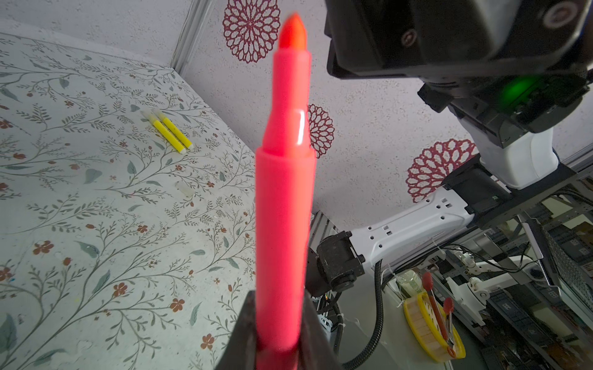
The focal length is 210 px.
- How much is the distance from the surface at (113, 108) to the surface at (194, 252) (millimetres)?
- 350 mm
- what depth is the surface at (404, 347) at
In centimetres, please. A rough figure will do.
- 54 cm
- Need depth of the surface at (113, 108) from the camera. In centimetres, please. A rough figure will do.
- 45 cm
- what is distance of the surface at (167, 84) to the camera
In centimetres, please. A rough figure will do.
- 66 cm
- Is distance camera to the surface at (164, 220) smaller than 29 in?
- yep
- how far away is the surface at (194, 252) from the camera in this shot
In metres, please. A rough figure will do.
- 0.36 m
